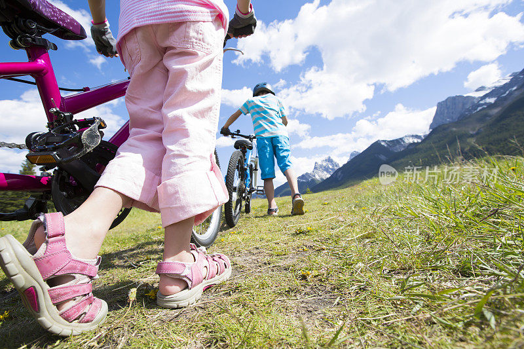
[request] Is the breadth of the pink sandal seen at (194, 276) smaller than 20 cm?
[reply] yep
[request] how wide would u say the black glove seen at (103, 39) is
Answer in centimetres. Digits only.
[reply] 6.3
